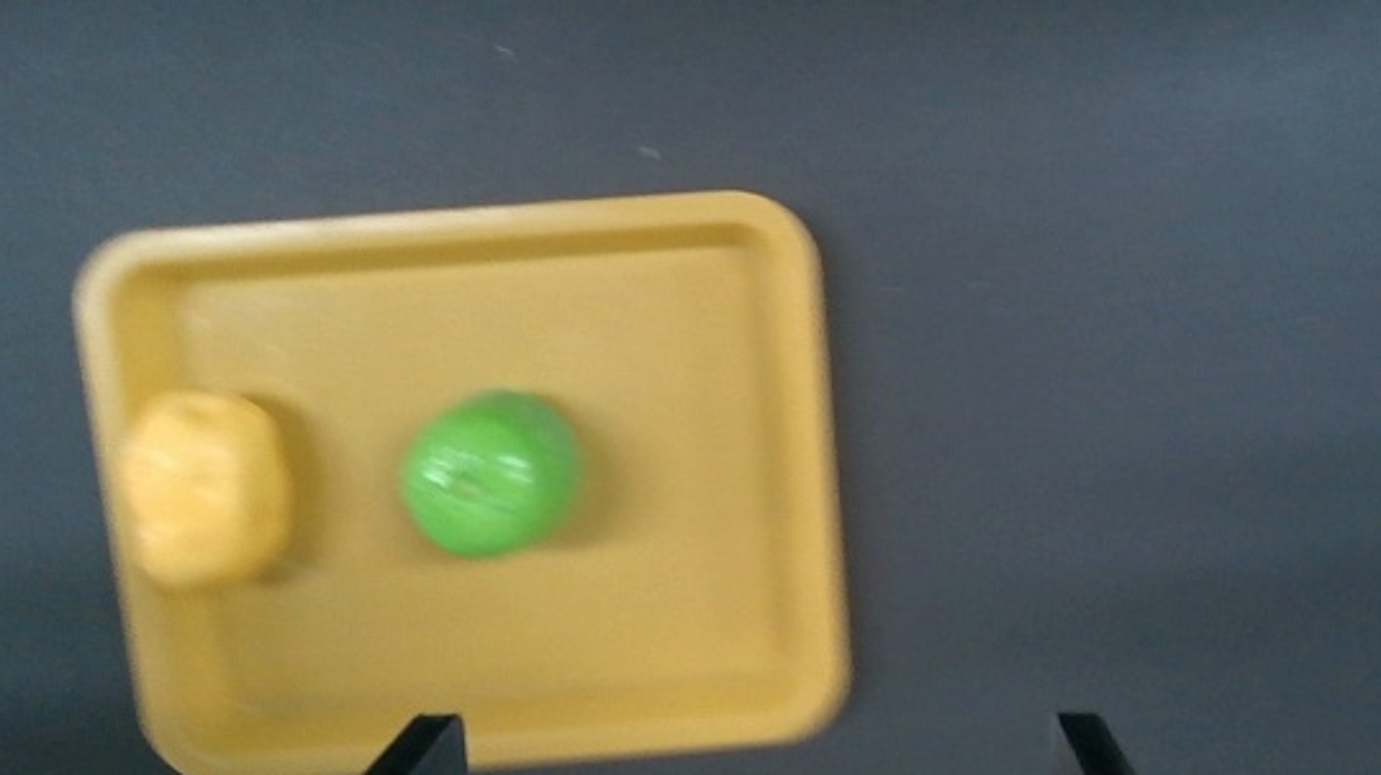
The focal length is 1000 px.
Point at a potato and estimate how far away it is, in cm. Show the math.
Position in the image: (206, 488)
Opposite edges: (204, 393), (204, 588)
Span in pixels = 588 − 393 = 195 px
Real span ≈ 8.9 cm
Depth = focal length × real span ÷ span in pixels = 1000 × 8.9 ÷ 195 = 45.6 cm
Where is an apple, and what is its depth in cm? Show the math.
Position in the image: (494, 476)
Opposite edges: (408, 513), (575, 439)
Span in pixels = √((575 − 408)² + (513 − 439)²) = 183 px
Real span ≈ 7.9 cm
Depth = focal length × real span ÷ span in pixels = 1000 × 7.9 ÷ 183 = 43.2 cm
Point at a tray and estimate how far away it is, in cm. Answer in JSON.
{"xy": [748, 624], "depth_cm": 50.4}
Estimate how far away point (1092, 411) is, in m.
0.500
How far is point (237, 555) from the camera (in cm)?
45.1
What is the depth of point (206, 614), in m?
0.490
